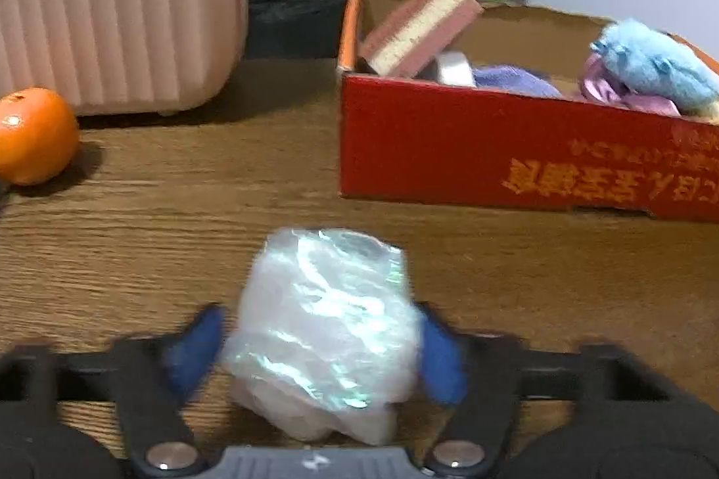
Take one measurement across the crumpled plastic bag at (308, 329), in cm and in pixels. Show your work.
Actual span ~ 5.2 cm
Edges: (237, 307), (419, 365)
Span in the image = sqrt((419 - 237)**2 + (365 - 307)**2) = 191 px
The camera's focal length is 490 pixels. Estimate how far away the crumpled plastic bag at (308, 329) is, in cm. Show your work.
Depth = focal length * actual span / span in the image = 490 * 5.2 / 191 = 13.3 cm
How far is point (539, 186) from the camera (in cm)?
24.6
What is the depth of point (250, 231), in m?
0.242
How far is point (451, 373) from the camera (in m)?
0.100
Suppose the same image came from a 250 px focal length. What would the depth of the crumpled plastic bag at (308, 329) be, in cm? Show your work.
Depth = focal length * actual span / span in the image = 250 * 5.2 / 191 = 6.8 cm
